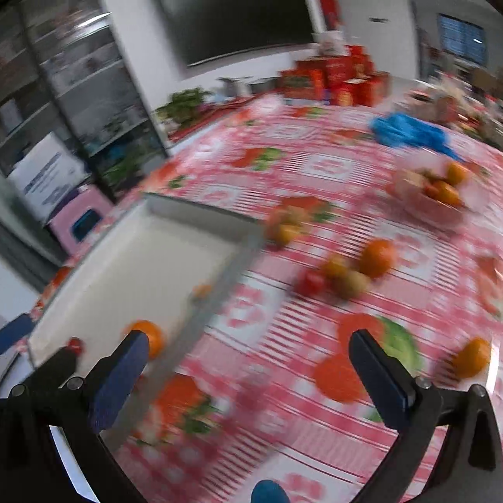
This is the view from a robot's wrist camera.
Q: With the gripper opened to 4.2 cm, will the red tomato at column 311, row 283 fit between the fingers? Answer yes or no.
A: yes
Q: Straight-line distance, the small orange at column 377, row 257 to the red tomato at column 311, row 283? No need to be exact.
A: 6 cm
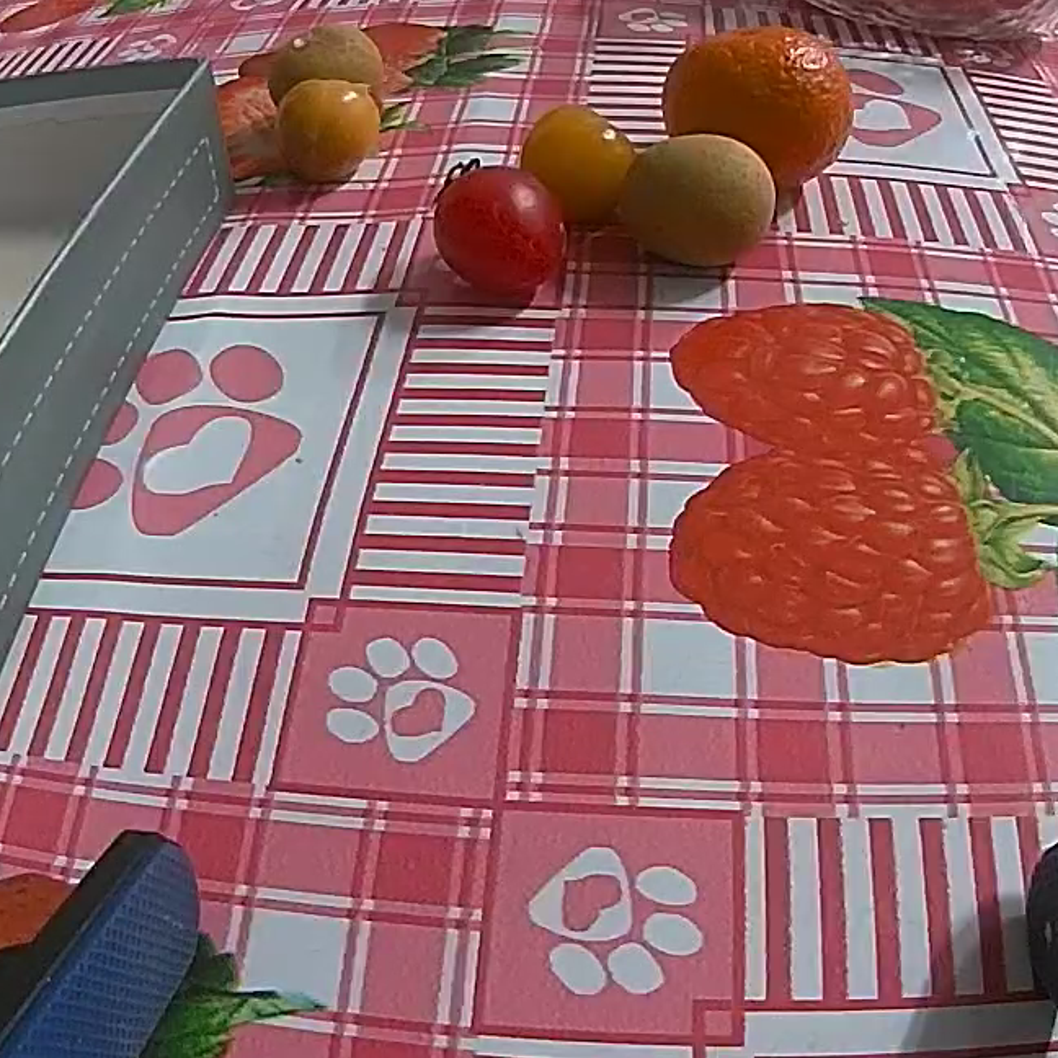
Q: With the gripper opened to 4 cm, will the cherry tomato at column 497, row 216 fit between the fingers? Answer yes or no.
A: yes
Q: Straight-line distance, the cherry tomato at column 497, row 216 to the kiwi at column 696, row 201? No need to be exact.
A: 4 cm
